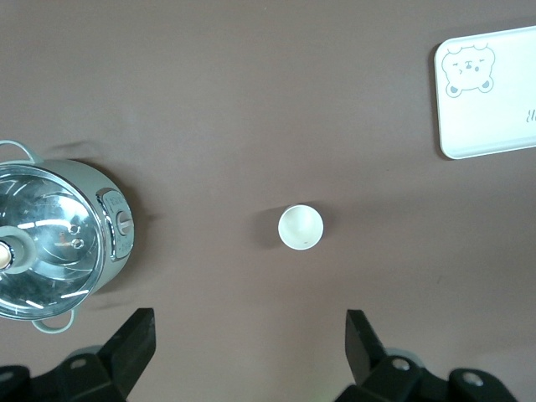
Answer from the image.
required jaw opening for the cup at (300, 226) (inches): 3.1
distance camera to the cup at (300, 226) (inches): 23.9
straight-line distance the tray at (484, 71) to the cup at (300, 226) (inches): 18.0
